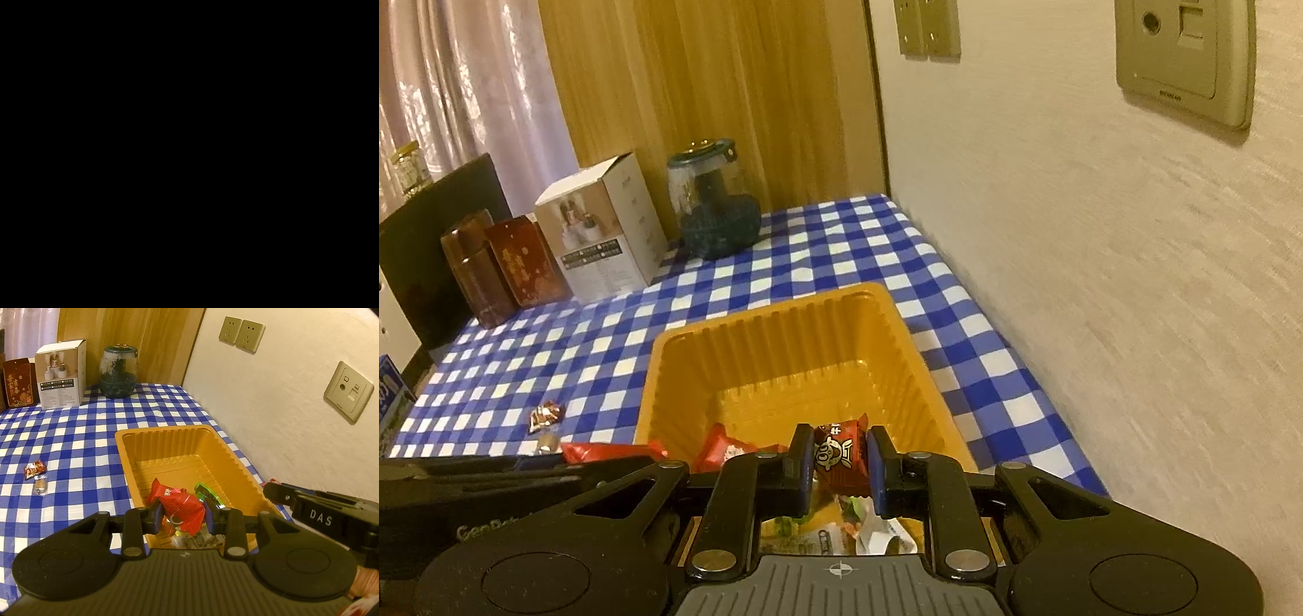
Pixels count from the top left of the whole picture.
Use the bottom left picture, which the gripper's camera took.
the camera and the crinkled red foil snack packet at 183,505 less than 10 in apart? Yes.
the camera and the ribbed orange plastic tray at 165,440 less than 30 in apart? Yes.
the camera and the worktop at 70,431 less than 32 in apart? Yes.
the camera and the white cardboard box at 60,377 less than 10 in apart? No.
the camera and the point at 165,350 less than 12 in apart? No.
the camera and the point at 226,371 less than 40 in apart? Yes.
